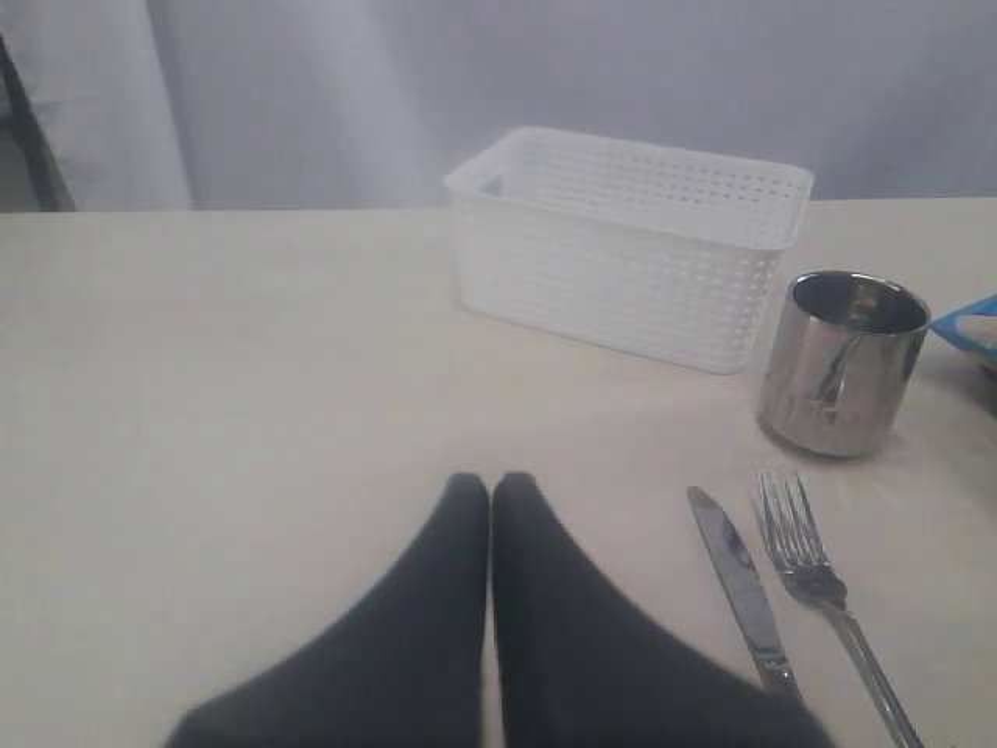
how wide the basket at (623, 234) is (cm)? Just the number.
19.8

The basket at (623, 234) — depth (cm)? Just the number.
44.4

